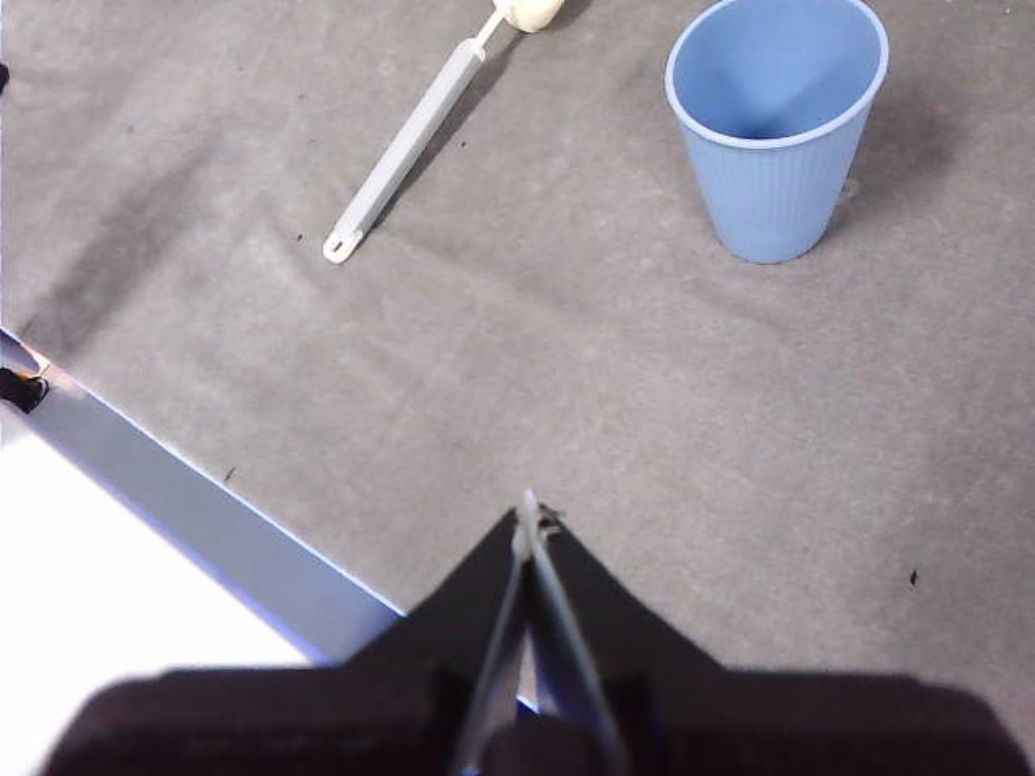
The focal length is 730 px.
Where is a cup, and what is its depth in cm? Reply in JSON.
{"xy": [773, 81], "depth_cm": 32.9}
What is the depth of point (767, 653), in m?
0.310
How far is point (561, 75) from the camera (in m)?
0.462
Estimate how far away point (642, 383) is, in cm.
37.0
